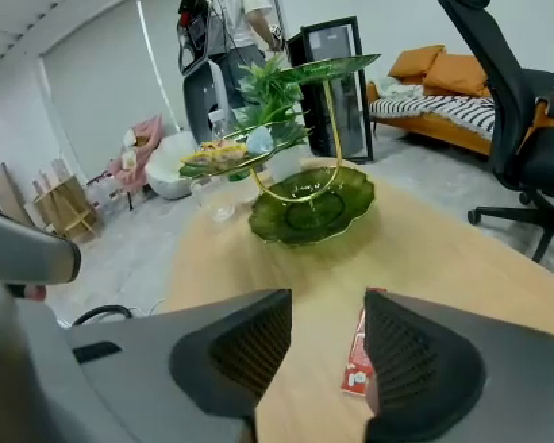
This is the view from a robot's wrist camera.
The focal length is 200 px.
Let me know the depth of the spot at [401, 49]. Measure in cm. Answer in JSON.
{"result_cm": 143.7}
How far is the spot at [208, 20] beyond the spot at [256, 74] as seen from the camera (cm)? Answer in JSON.
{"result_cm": 32.1}
Where in the image do you see the red packet, and how far from the camera (in cm)? Answer in JSON.
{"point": [360, 359], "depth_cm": 17.6}
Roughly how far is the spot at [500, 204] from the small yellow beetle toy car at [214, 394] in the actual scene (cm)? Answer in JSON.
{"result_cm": null}
